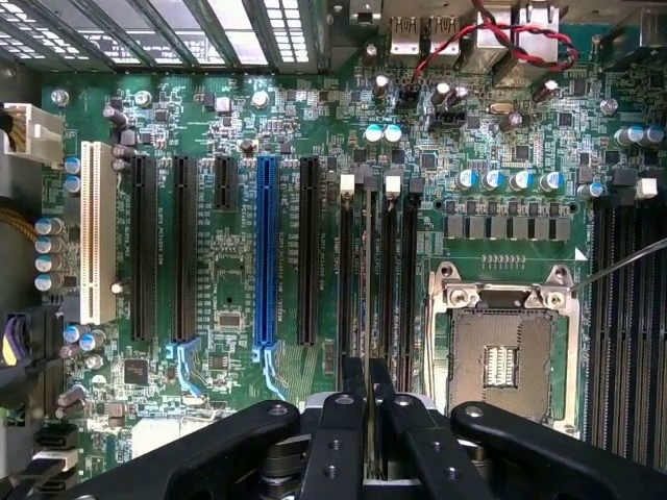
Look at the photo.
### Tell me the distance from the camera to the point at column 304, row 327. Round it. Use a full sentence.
The photo places the point at column 304, row 327 at a depth of 8 in.

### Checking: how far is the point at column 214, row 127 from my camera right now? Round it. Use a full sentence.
The camera is separated from the point at column 214, row 127 by 8 in.

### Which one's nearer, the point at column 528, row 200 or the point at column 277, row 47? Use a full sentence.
Weighing the point at column 528, row 200 against the point at column 277, row 47 for camera distance, the nearer is the point at column 277, row 47.

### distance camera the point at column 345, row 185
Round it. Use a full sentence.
From where the picture was taken, the point at column 345, row 185 is about 7 in away.

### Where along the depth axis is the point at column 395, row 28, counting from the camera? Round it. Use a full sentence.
The depth of the point at column 395, row 28 is 7 in.

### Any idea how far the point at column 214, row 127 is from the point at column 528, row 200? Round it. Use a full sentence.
The distance separating the point at column 214, row 127 and the point at column 528, row 200 is roughly 6 in.

